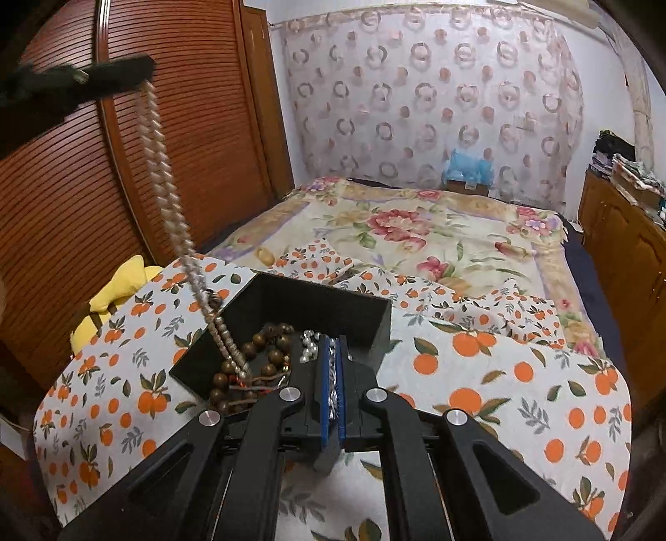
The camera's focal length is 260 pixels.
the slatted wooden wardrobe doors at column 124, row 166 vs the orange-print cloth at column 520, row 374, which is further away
The slatted wooden wardrobe doors.
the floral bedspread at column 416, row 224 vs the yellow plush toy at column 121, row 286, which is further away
The floral bedspread.
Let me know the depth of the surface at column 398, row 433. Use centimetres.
Roughly 6.1 centimetres.
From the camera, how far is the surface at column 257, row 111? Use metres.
Roughly 1.030 metres.
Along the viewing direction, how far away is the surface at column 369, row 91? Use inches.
Roughly 59.7 inches.
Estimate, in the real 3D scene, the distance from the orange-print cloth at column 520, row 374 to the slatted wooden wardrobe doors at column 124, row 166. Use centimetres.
Roughly 104.8 centimetres.
